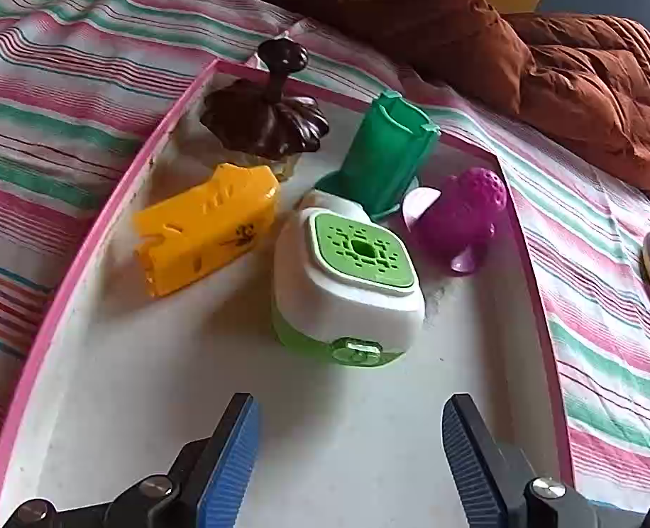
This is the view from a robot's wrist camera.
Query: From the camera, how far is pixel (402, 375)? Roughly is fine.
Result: 176 mm.
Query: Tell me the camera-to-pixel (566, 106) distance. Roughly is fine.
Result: 384 mm.
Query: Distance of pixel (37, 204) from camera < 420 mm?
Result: Yes.
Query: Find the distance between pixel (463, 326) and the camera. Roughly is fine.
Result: 203 mm.
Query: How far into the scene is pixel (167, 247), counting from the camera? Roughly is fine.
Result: 153 mm.
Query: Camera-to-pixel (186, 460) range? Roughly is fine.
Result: 80 mm.
